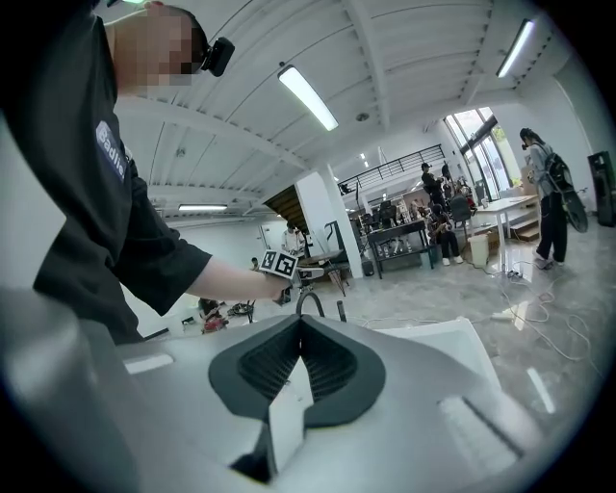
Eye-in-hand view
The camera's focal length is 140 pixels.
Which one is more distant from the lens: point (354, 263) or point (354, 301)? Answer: Point (354, 263)
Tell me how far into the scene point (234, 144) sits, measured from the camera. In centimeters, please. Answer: 195 cm
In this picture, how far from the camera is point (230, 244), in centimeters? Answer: 449 cm
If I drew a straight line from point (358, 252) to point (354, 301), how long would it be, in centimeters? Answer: 118 cm
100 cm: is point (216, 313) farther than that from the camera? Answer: Yep
